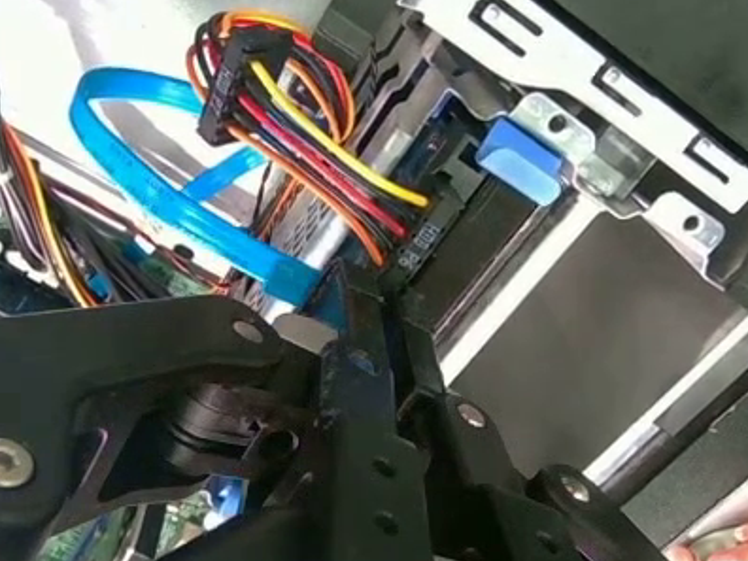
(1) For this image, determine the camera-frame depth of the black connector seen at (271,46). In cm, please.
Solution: 15.1 centimeters
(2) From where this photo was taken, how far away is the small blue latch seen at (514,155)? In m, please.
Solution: 0.140 meters
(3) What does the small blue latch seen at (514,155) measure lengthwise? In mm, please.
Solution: 17 millimeters
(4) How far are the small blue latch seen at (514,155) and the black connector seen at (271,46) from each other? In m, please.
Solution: 0.054 meters
